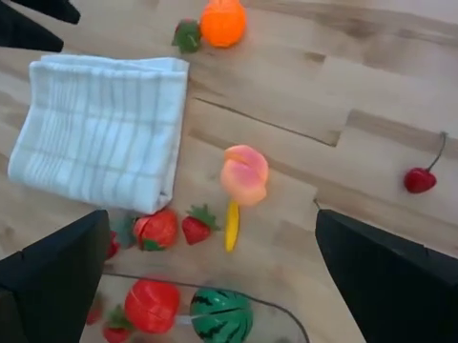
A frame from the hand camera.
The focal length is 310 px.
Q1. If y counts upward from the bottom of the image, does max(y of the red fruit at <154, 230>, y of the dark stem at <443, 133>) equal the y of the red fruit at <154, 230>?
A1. no

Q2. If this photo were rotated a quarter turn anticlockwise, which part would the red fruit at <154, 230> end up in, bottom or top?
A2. bottom

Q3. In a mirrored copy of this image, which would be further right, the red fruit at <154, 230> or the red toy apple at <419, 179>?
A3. the red fruit

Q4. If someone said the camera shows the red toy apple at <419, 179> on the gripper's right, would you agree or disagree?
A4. agree

